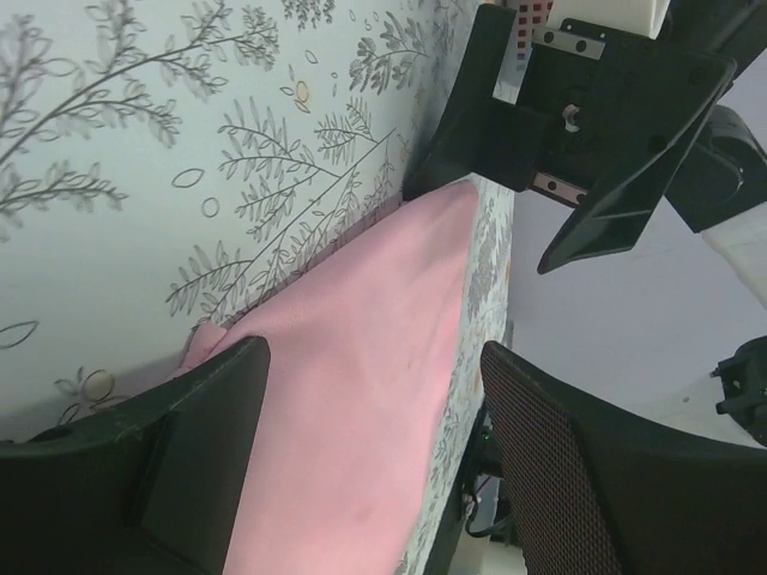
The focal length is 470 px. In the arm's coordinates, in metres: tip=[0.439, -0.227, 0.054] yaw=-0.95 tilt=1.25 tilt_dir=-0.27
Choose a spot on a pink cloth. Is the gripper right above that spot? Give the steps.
Pink cloth: pixel (361, 334)
Going straight down, the gripper lands at: (295, 336)
Offset right in the picture ≈ 0.041 m
Offset up in the picture ≈ -0.012 m
Picture right, in the arm's axes = (cos(yaw), sin(yaw)) = (cos(-0.95), sin(-0.95)) = (0.582, -0.813)
Picture up, in the arm's axes = (-sin(yaw), cos(yaw)) = (0.813, 0.582)
Move = offset right × picture right + offset up × picture up = 0.041 × (0.582, -0.813) + (-0.012) × (0.813, 0.582) = (0.014, -0.040) m
New position = tip + move = (0.439, -0.227) + (0.014, -0.040) = (0.453, -0.267) m
Distance to move = √(0.014² + (-0.040)²) = 0.042 m
Lined up (within 0.02 m)? 0.042 ≥ 0.02, so no
